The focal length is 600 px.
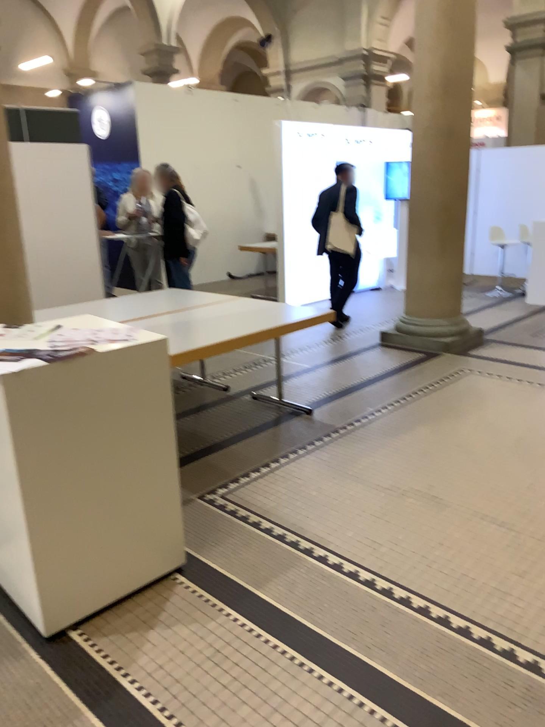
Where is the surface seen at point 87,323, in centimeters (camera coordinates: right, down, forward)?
(-78, -16, 252)

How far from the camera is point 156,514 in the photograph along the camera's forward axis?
92.7 inches

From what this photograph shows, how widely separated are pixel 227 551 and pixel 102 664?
2.39 feet

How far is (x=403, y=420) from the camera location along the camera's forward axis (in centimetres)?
399

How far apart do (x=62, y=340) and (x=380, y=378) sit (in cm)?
310

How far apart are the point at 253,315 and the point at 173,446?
1.49 meters

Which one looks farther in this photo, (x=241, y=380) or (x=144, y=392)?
(x=241, y=380)

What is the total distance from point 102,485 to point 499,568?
1598mm

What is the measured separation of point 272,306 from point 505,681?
8.30 ft

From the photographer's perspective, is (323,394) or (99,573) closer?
(99,573)

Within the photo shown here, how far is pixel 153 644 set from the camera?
2.09 m

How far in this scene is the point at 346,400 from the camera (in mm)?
4367

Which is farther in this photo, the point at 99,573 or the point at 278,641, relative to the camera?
the point at 99,573

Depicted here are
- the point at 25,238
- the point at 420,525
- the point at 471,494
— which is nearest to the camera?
the point at 420,525

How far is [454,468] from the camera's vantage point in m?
3.28

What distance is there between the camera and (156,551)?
2.39 m

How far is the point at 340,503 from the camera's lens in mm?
2969

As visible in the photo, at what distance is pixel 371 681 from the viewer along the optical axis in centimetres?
190

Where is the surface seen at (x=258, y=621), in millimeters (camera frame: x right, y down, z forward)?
(-56, 944, 2182)

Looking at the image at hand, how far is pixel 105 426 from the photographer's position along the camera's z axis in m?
2.12

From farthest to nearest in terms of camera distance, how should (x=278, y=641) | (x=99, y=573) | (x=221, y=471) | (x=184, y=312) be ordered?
(x=184, y=312) > (x=221, y=471) > (x=99, y=573) > (x=278, y=641)

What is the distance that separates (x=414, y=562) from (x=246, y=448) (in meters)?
1.42

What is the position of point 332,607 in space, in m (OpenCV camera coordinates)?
(0.22, 0.92, 2.24)
